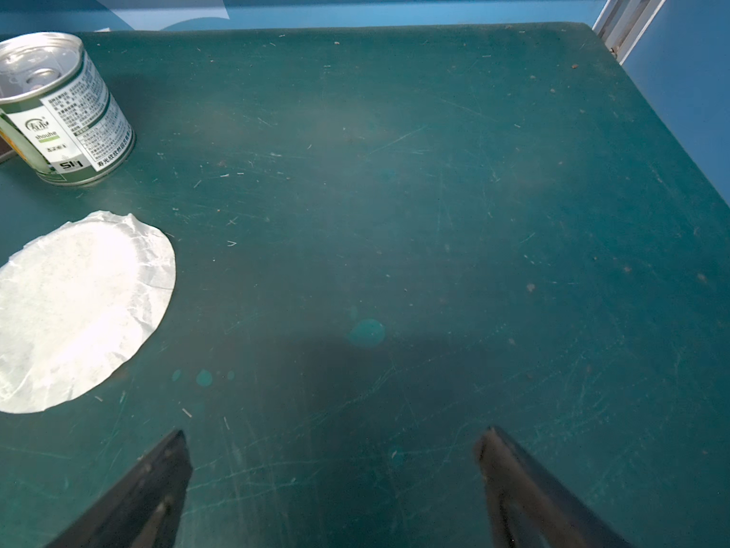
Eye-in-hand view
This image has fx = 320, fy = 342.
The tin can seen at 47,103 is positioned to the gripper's left.
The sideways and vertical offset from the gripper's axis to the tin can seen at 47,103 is 0.174 m left and 0.088 m up.
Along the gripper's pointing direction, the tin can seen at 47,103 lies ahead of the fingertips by 0.158 m.
